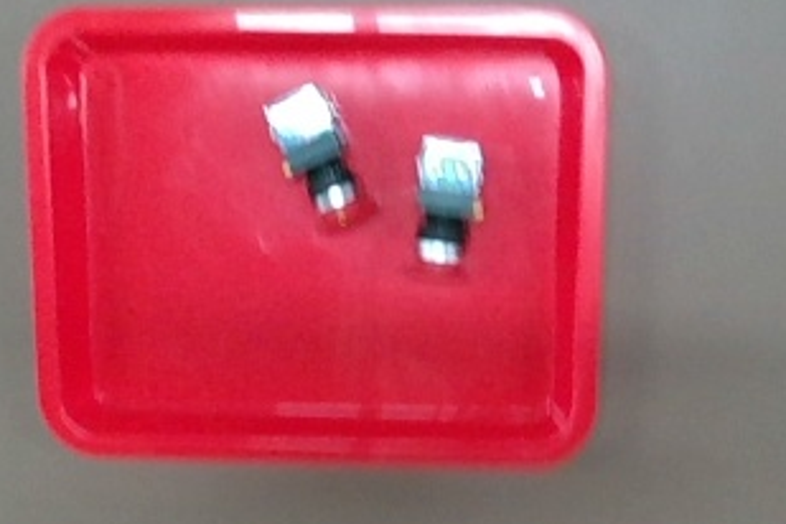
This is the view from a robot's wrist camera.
the red tray, width
A: 661 mm
B: 335 mm
B
